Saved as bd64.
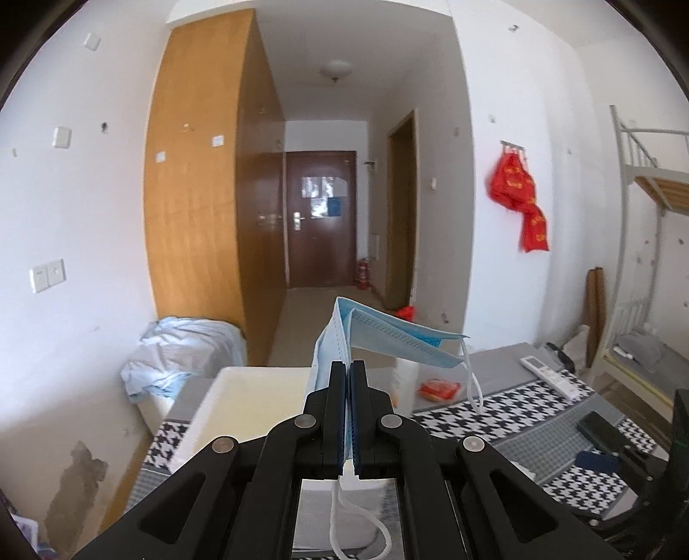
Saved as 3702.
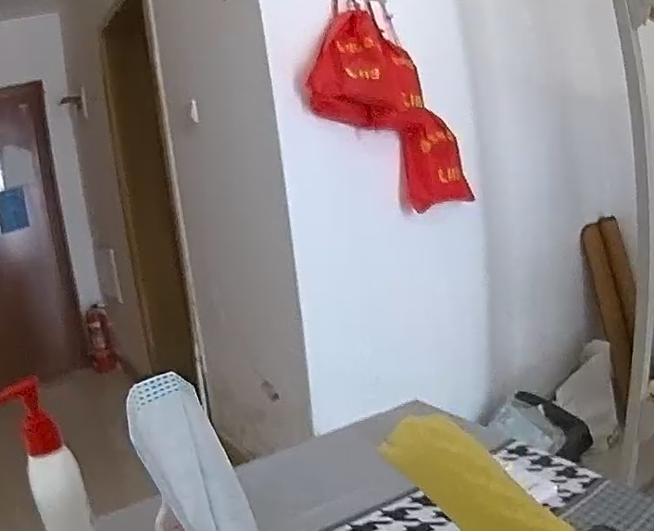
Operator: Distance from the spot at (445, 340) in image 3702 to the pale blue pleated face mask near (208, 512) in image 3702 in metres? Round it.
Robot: 1.8
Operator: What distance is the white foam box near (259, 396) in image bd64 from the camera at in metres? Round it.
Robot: 0.3
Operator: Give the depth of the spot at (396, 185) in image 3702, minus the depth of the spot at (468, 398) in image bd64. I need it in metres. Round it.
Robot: 1.2
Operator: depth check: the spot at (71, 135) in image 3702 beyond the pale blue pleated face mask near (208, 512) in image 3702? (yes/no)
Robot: yes
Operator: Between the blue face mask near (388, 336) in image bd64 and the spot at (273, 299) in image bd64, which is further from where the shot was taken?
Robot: spot at (273, 299) in image bd64
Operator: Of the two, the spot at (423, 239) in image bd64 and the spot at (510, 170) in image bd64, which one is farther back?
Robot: spot at (423, 239) in image bd64
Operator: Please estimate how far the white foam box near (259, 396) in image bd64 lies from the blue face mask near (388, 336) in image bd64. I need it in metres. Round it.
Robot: 0.2
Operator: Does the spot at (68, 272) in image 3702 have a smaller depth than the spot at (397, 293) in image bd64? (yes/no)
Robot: no
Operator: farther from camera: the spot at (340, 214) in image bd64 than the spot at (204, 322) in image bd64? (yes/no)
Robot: yes
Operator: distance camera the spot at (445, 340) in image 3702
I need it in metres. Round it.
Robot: 1.8
